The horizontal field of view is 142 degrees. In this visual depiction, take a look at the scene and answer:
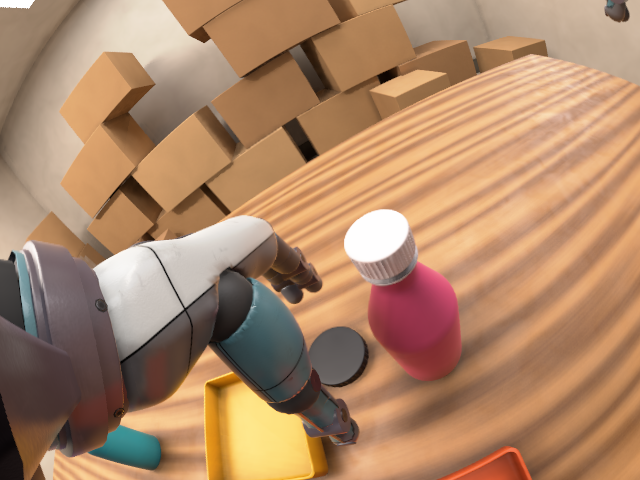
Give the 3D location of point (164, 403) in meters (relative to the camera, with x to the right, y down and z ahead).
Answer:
(-0.264, 0.278, 0.322)

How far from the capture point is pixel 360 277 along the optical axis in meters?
0.317

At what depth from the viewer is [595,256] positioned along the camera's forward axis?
0.528 feet

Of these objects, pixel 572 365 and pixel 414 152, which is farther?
pixel 414 152

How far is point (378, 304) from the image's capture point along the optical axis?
0.132 meters

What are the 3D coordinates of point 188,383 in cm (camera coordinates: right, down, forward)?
(-20.9, 22.8, 33.1)

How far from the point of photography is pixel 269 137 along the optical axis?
1679 mm

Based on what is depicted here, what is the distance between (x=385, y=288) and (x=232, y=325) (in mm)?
71

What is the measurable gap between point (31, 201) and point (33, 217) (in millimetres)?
244

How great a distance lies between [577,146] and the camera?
0.796ft

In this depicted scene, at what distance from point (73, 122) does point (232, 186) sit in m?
1.439

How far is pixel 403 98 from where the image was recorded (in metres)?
1.316

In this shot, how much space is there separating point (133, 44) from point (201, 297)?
110.22 inches

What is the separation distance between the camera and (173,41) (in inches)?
61.31

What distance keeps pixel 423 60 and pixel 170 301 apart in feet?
6.924

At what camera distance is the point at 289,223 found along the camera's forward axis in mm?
481

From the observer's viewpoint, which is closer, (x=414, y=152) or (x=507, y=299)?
(x=507, y=299)

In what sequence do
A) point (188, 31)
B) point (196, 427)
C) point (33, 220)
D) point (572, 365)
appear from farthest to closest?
point (33, 220) → point (188, 31) → point (196, 427) → point (572, 365)

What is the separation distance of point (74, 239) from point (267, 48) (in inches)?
100.04

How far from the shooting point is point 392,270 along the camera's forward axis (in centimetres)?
10.4

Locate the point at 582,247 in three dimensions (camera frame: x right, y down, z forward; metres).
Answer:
(0.283, 0.008, 0.176)

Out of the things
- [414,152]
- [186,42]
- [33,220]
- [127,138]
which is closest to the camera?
[414,152]

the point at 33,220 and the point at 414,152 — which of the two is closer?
the point at 414,152
